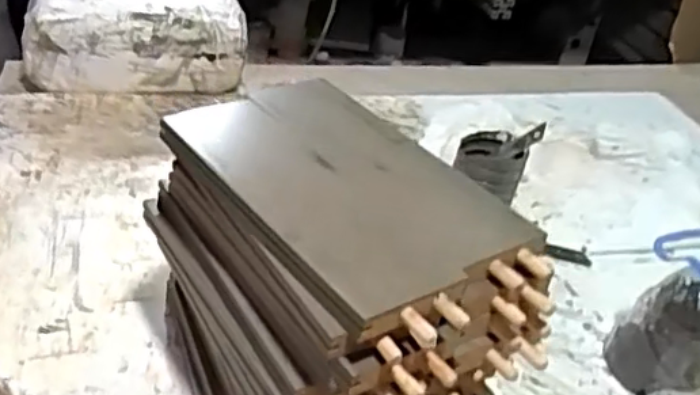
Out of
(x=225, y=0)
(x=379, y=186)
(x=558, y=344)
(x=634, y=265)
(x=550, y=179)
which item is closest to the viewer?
(x=379, y=186)

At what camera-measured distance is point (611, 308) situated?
67.7 centimetres

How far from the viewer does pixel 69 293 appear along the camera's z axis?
0.59m

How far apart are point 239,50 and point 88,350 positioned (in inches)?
18.65

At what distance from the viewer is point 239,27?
90.5 cm

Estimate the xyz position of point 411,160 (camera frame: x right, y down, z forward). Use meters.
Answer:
(0.034, -0.021, 0.467)

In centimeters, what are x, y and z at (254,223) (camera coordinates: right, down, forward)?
(-5.1, 1.4, 40.4)

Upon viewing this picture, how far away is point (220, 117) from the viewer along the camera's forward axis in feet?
1.59

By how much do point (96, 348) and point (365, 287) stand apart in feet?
0.90

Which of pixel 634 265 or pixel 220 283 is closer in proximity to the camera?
pixel 220 283

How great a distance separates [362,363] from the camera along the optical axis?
36.6cm

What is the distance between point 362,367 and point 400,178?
12.7 centimetres

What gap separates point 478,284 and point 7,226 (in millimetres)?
446

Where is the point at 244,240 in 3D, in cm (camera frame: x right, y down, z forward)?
(-5.8, 2.4, 41.6)

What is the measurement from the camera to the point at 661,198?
32.09 inches

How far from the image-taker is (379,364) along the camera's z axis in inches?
14.48

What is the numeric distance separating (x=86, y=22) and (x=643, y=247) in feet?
2.05

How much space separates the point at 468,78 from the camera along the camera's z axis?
3.533 ft

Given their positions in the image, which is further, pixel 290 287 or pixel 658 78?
pixel 658 78

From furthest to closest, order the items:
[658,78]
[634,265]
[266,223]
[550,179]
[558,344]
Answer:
[658,78]
[550,179]
[634,265]
[558,344]
[266,223]

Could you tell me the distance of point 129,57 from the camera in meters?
0.87

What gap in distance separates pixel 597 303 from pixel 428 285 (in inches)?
13.89

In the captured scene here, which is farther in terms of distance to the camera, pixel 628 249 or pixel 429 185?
pixel 628 249
